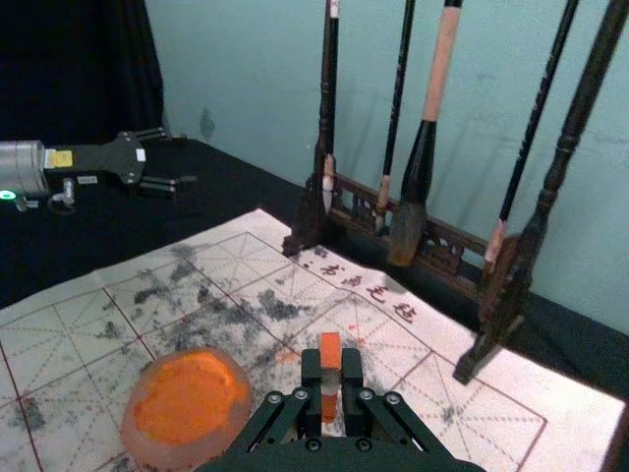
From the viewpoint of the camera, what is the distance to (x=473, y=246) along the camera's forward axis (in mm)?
336

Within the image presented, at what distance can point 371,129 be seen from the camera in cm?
54.0

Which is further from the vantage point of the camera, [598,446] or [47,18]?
[47,18]

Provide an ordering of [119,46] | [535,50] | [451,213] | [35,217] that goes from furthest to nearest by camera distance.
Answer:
1. [119,46]
2. [35,217]
3. [451,213]
4. [535,50]

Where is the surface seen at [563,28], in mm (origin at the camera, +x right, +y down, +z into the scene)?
(152, -126, 231)

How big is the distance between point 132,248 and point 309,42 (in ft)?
1.257

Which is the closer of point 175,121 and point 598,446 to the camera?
point 598,446

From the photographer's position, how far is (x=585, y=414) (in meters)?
0.300

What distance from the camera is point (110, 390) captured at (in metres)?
0.318

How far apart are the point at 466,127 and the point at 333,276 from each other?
22.9 cm

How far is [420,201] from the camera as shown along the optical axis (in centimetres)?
34.2

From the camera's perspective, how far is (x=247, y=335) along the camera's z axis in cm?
37.5

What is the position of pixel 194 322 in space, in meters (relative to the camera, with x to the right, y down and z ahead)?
(-0.119, 0.087, 0.390)

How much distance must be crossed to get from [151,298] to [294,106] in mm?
384

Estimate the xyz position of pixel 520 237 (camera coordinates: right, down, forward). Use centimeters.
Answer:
(16.1, 0.1, 29.8)

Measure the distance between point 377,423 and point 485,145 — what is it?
0.389m

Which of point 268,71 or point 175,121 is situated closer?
point 268,71

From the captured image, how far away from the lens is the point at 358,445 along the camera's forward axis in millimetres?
100

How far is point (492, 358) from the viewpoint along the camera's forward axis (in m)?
0.349

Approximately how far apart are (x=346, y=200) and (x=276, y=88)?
24.7 centimetres

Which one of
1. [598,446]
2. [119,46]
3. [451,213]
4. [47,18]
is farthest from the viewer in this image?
[119,46]

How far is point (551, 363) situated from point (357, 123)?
1.237 feet

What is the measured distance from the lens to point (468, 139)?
1.450 ft
